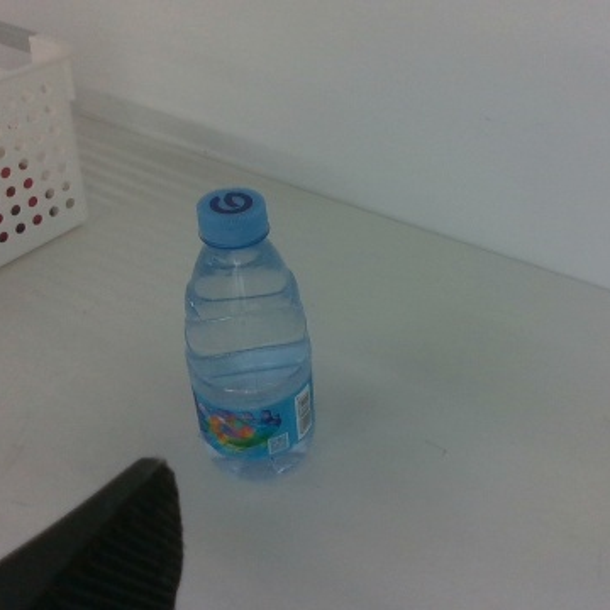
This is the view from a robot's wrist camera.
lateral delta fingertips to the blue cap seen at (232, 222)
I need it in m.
0.068 m to the left
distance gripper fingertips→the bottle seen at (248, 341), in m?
0.258 m
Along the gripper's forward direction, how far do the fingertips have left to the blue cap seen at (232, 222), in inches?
9.0 in
